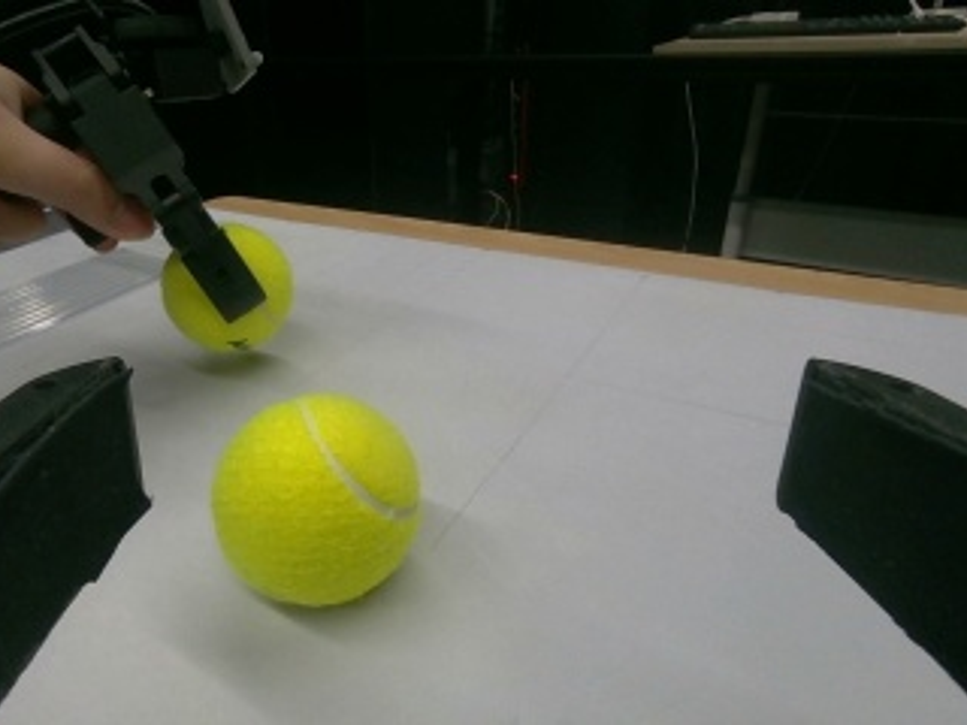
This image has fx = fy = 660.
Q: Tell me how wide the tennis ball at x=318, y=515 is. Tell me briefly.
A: Close to 0.061 m.
